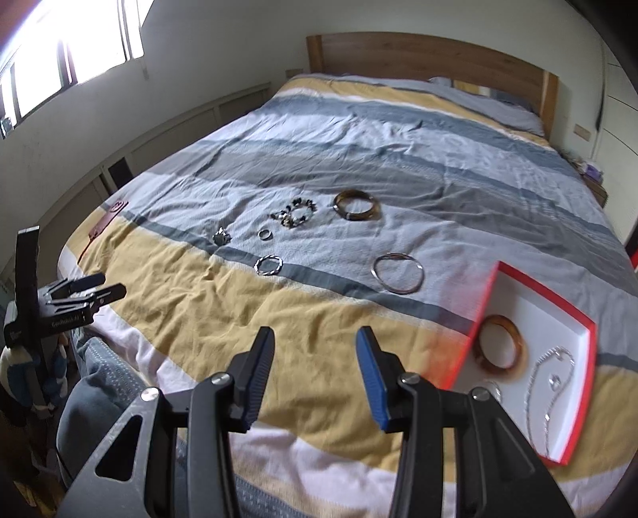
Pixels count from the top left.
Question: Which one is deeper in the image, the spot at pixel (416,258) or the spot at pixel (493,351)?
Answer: spot at pixel (416,258)

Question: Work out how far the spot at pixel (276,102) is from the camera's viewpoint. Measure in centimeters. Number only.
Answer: 113.1

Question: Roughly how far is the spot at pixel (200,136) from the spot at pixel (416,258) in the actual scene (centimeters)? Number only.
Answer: 171.2

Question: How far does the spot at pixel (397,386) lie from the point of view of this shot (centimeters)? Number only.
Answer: 7.5

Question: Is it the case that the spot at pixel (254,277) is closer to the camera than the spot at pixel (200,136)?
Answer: yes

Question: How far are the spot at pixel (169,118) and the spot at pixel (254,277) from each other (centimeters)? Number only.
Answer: 150.4

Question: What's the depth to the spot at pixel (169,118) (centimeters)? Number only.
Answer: 112.7

